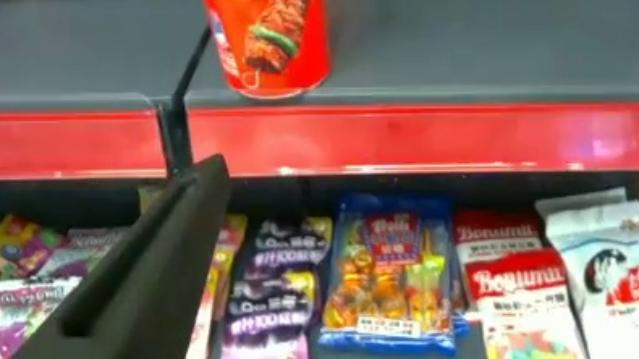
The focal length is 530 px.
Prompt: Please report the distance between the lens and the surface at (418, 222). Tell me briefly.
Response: 27.9 inches from the camera.

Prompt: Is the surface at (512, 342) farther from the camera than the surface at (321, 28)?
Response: yes

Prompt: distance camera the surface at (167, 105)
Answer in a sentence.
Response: The camera is 12.8 inches from the surface at (167, 105).

